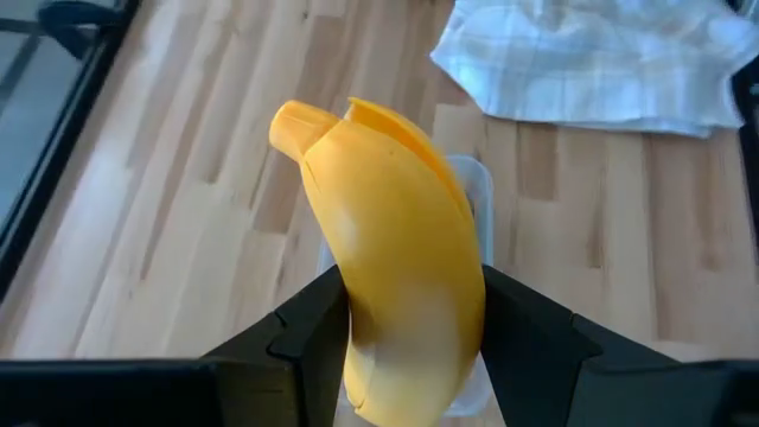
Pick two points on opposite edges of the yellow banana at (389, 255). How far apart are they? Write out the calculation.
Actual span ~ 3.3 cm
Endpoints: (341, 270), (476, 229)
Span in the image = sqrt((476 - 341)**2 + (270 - 229)**2) = 141 px
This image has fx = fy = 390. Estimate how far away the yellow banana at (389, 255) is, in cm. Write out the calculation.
Depth = focal length * actual span / span in the image = 390 * 3.3 / 141 = 9.1 cm
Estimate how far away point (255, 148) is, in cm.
42.9
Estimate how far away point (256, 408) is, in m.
0.042
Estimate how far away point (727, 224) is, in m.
0.370
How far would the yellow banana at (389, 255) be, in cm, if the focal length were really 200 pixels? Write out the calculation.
Depth = focal length * actual span / span in the image = 200 * 3.3 / 141 = 4.7 cm
